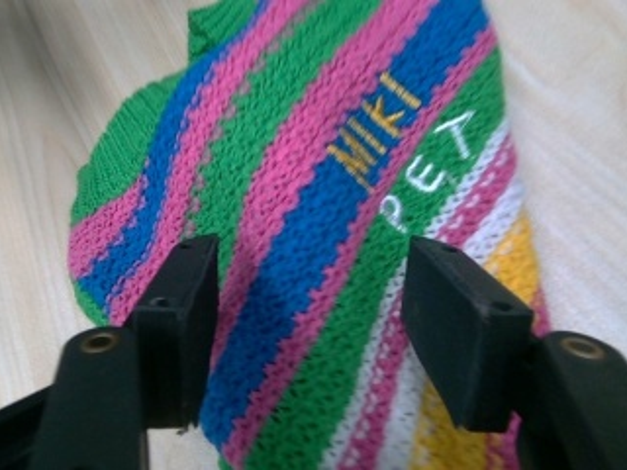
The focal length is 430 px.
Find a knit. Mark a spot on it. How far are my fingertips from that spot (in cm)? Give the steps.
Where the fingertips would meet: at (303, 267), depth ≈ 11.2 cm
Knit: at (320, 147), depth ≈ 12.9 cm
Ahead = object depth - fingertip depth = 12.9 - 11.2 = 1.7 cm
Right of the fingertips ≈ 0.7 cm
Down from the fingertips ≈ -3.5 cm
Straight-line distance = √(ahead² + right² + down²) = √(1.7² + 0.7² + (-3.5)²) = 4.0 cm
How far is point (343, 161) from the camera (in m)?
0.128
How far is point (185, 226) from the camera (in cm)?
12.0
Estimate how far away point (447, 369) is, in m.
0.076
